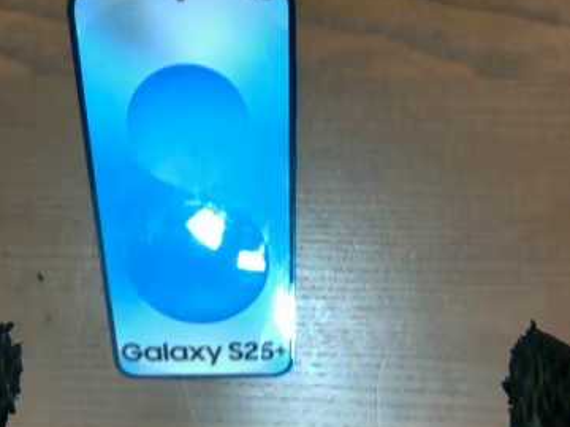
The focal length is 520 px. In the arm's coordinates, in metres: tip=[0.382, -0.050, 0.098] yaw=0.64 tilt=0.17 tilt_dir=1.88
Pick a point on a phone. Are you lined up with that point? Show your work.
Phone: at (181, 34)
Spot straight below the gripper: (250, 191)
Gap right in the picture: about -0.022 m
Gap up in the picture: about 0.055 m
Picture right, in the arm's axes = (cos(yaw), sin(yaw)) = (cos(0.64), sin(0.64)) = (0.802, 0.597)
Picture up, in the arm's axes = (-sin(yaw), cos(yaw)) = (-0.597, 0.802)
Move = gap right * picture right + gap up * picture up = -0.022 * (0.802, 0.597) + 0.055 * (-0.597, 0.802) = (-0.050, 0.031) m
New position = tip + move = (0.382, -0.050) + (-0.050, 0.031) = (0.332, -0.019) m
Length of the move = sqrt((-0.050)^2 + 0.031^2) = 0.059 m
Lined up (within 0.02 m)? 0.059 >= 0.02, so no
